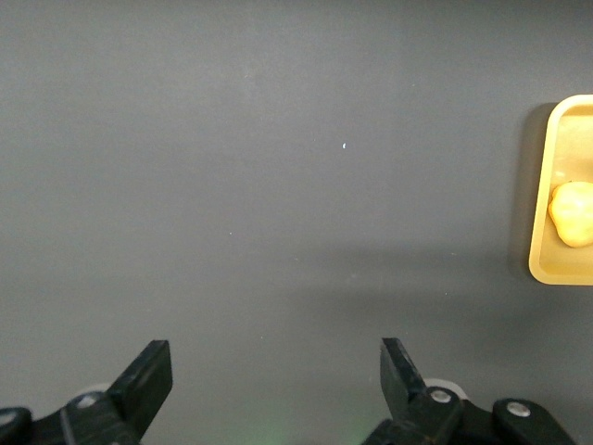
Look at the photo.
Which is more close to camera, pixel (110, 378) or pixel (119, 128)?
pixel (119, 128)

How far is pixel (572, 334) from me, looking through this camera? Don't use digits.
twenty-two inches

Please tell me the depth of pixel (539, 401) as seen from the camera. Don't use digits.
twenty-three inches

